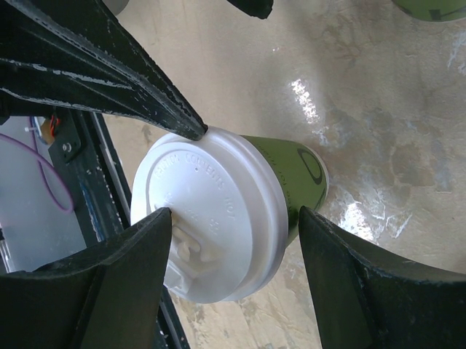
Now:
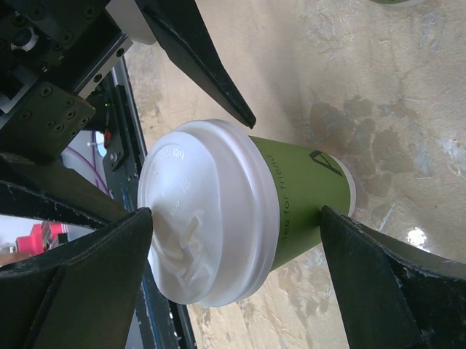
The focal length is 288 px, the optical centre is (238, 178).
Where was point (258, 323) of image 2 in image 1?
[262, 320]
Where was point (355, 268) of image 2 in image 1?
on the gripper
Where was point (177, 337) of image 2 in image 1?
[163, 335]
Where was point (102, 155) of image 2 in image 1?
[48, 143]
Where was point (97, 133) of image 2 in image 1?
[37, 118]
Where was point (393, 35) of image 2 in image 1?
[420, 50]
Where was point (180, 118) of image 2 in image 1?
hidden
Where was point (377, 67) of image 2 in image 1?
[401, 81]
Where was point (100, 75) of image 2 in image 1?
moved
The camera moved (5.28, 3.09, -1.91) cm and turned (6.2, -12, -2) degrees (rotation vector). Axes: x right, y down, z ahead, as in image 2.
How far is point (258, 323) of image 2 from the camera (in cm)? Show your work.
Match in image 1: (262, 320)
Lens distortion: small
Without the rotation = (262, 320) rotated by (-6.2, 12, 2) degrees = (322, 370)
Parallax in x = 322 - 258 = 64 px
Pixels from centre = 322 - 238 = 84 px
Depth = (focal length * move right - pixels from centre * move ahead) / parallax = (288 * 5.28 - 84 * (-1.91)) / 64 = (1520.64 - (-160.44)) / 64 = 1681.08 / 64 = 26.3 cm
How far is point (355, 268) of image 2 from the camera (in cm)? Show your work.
Match in image 1: it moves with the camera, so can't triangulate
Estimated depth ≈ 10.3 cm
